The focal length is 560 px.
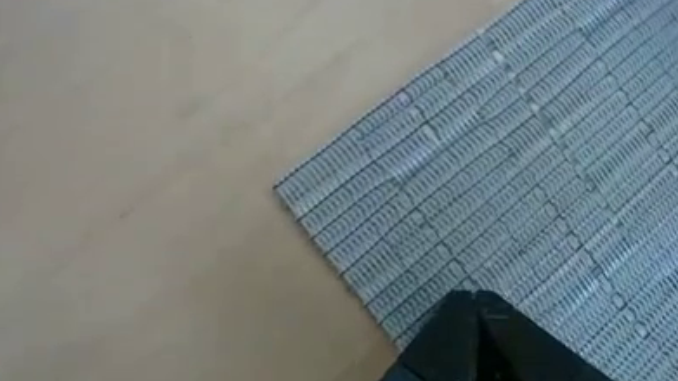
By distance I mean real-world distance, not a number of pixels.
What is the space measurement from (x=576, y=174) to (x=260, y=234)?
0.07 metres

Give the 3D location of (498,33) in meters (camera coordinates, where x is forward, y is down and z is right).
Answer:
(0.111, -0.032, 0.032)

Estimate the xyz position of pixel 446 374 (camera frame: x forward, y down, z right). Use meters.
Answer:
(0.068, 0.023, 0.014)

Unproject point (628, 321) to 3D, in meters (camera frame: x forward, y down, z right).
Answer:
(0.108, 0.027, 0.060)

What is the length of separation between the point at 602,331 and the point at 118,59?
0.347ft

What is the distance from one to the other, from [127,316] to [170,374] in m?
0.01

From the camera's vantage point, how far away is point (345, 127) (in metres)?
0.11

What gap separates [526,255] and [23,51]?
0.10 m

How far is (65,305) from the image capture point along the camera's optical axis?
0.330ft

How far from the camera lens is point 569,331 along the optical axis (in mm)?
109

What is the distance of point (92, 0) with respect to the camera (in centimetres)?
10.6

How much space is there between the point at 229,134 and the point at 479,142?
4.8cm

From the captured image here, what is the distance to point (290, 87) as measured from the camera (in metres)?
0.11

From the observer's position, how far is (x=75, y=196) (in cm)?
10.2

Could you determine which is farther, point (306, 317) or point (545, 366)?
point (306, 317)

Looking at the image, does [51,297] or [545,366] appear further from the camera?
[51,297]

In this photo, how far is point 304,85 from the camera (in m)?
0.11

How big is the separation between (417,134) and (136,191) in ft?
0.17

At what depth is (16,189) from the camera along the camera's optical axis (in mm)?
102

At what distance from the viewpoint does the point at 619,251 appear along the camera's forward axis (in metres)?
0.11
